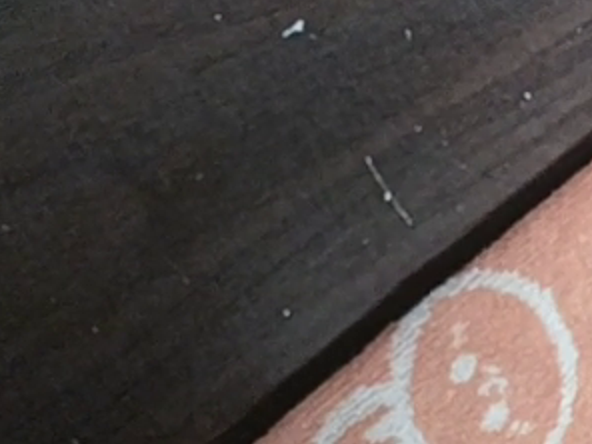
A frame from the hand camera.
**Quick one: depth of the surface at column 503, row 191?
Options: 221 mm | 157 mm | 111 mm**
157 mm

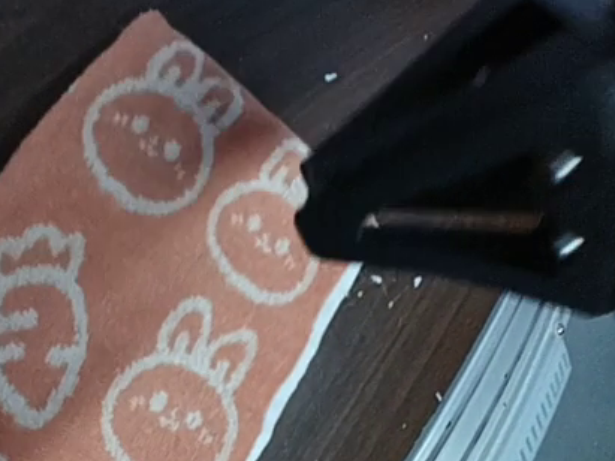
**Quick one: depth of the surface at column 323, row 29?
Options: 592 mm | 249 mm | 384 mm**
249 mm

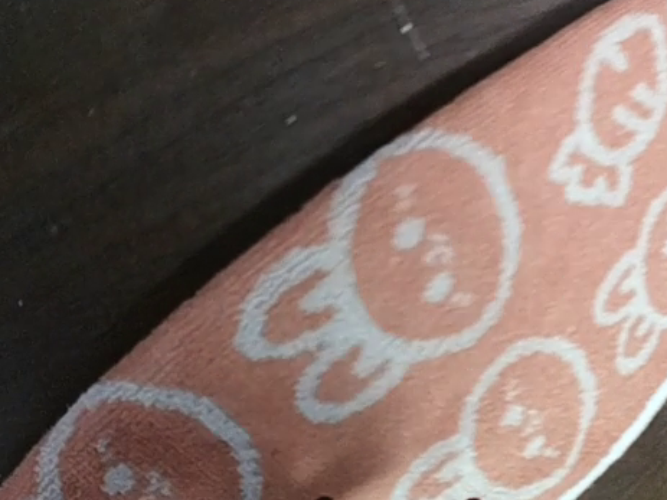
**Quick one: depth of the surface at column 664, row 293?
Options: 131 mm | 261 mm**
131 mm

